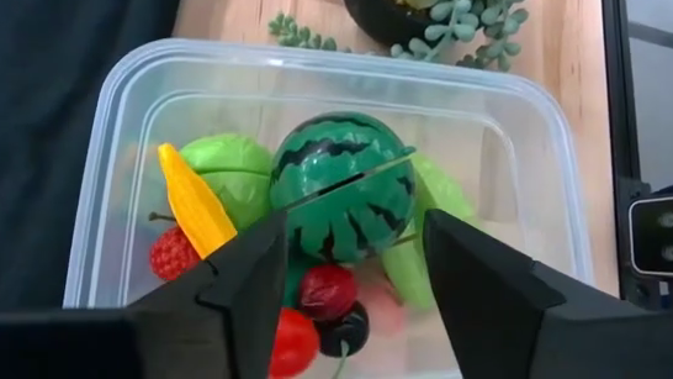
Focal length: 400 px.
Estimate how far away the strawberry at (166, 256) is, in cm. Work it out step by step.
True size ≈ 1.9 cm
Endpoints: (150, 267), (189, 242)
Size in pixels = sqrt((189 - 150)^2 + (267 - 242)^2) = 46 px
Depth = focal length * true size / size in pixels = 400 * 1.9 / 46 = 16.5 cm
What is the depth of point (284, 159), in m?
0.16
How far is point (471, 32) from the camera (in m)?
0.19
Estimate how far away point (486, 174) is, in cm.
24.3
